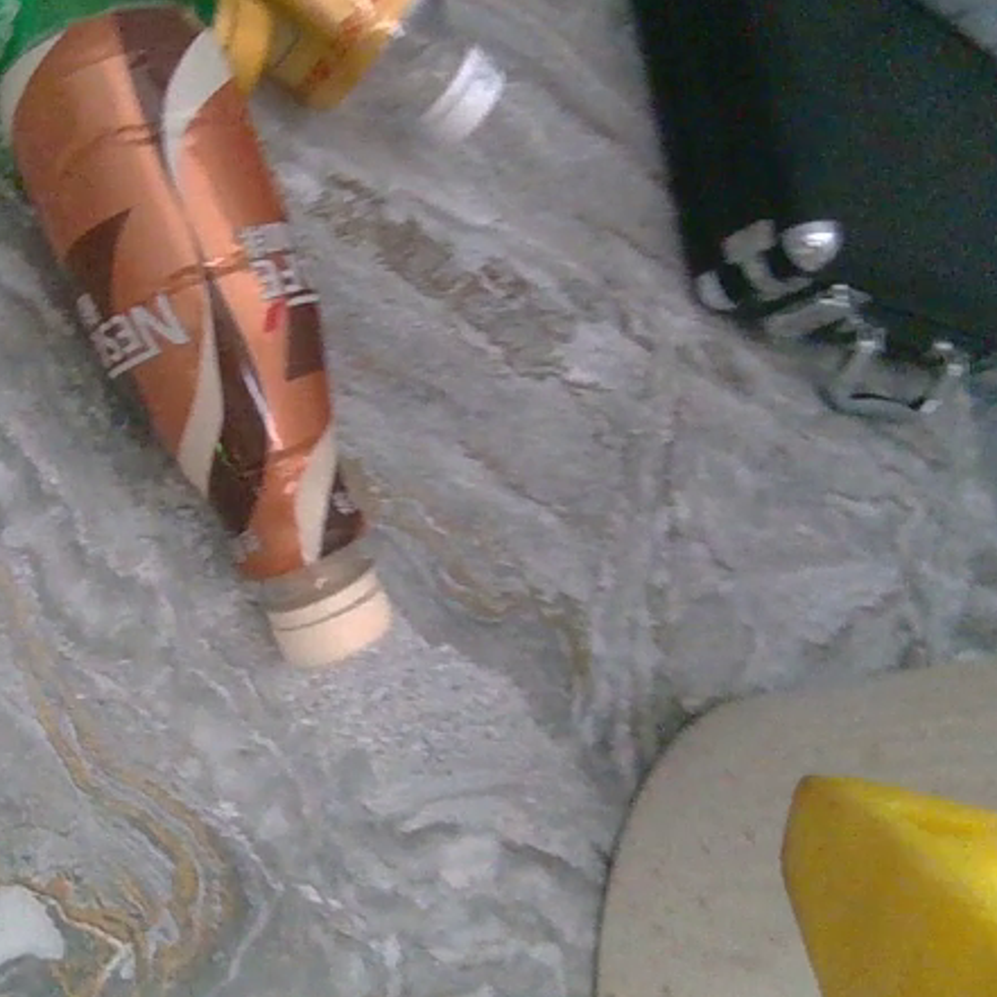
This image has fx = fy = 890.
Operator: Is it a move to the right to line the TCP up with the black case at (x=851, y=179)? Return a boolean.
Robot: true
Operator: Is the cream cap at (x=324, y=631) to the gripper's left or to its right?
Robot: That's left.
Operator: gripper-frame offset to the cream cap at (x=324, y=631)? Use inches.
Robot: It's 0.6 inches left, 2.3 inches down and 4.9 inches forward.
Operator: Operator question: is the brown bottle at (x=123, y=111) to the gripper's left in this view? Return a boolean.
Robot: true
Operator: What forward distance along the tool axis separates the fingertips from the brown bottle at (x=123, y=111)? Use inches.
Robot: 5.7 inches or so.
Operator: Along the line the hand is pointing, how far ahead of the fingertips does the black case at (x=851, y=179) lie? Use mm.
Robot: The black case at (x=851, y=179) is 344 millimetres ahead.
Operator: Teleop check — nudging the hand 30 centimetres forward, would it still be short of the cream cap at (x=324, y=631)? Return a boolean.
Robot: false
